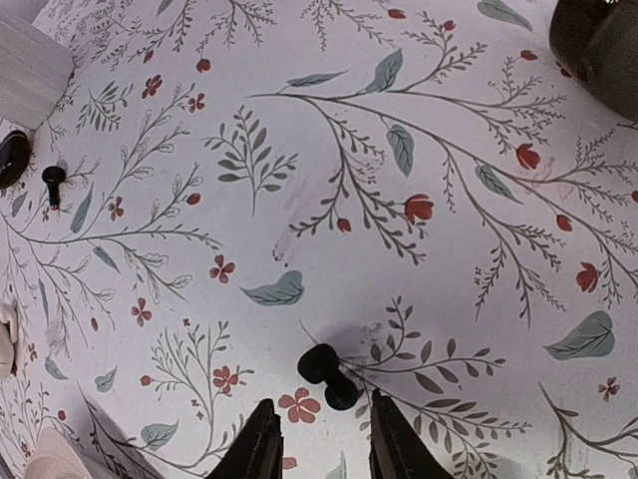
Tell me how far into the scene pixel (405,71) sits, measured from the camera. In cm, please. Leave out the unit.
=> 14.0
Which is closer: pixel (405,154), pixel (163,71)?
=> pixel (405,154)
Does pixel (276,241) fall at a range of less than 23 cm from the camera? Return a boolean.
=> true
